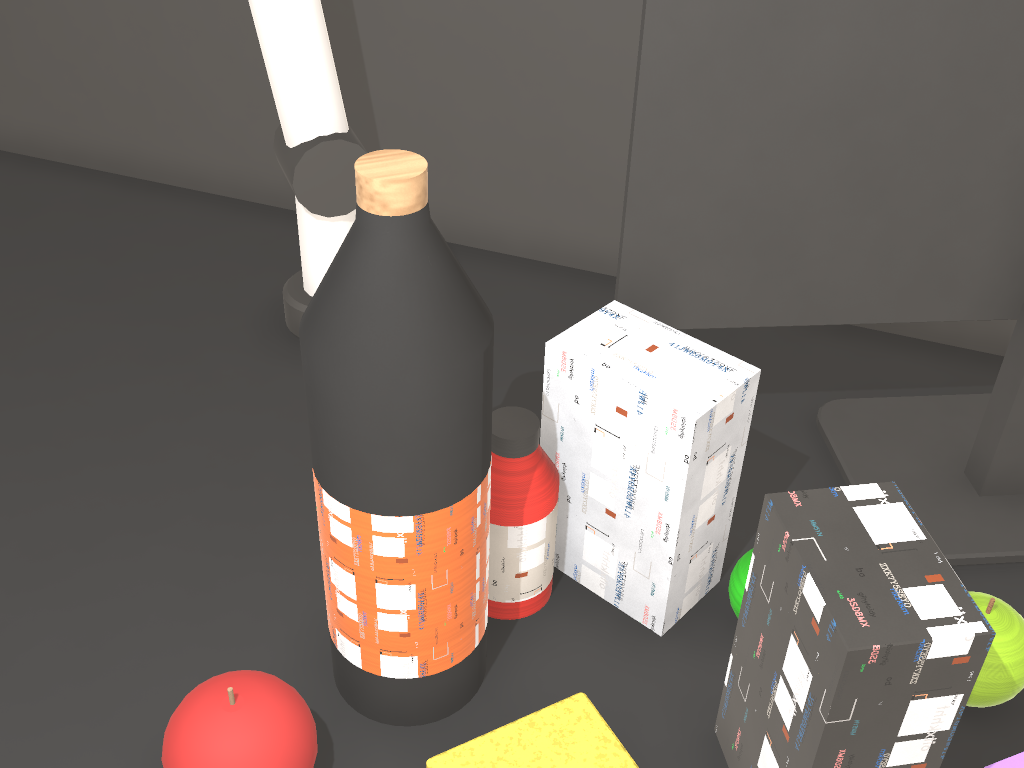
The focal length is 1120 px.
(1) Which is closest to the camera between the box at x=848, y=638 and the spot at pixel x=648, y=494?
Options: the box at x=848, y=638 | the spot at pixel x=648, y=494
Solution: the box at x=848, y=638
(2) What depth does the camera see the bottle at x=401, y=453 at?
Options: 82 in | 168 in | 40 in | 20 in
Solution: 20 in
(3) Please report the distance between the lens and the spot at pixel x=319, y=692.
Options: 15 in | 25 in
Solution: 25 in
